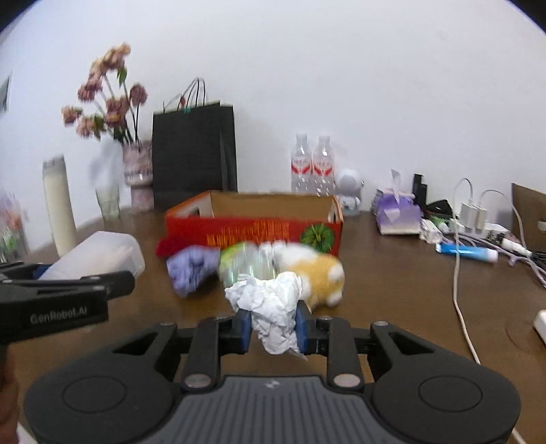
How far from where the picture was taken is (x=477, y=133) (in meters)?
0.57

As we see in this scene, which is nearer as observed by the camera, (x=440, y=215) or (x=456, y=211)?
(x=440, y=215)

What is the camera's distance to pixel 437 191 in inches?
26.76

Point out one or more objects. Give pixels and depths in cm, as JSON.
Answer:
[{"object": "orange-and-white plush toy", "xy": [317, 273], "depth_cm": 28.5}, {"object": "green label", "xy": [246, 266], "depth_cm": 30.5}, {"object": "purple cloth", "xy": [191, 269], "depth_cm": 30.6}, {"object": "crumpled white paper ball", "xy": [269, 304], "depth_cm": 12.6}, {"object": "open red cardboard box", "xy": [252, 232], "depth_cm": 43.0}, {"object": "tissue pack", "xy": [397, 212], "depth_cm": 51.0}]

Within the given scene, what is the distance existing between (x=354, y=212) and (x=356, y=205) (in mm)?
23

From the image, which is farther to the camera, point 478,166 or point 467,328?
point 478,166

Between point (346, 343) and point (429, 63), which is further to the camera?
point (429, 63)

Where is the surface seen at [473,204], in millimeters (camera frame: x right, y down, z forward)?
(684, -144, 661)

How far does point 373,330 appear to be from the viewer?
8.5 cm

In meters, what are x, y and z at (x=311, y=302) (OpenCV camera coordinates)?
(0.042, 0.062, 0.275)

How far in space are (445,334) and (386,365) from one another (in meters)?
0.25

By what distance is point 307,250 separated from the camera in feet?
1.12

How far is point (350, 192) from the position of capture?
0.68m

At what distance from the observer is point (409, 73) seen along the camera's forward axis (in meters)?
0.56

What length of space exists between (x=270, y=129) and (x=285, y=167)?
0.420ft

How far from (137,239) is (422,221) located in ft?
2.22

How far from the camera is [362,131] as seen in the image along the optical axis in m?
0.66

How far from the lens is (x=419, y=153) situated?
65.1 cm
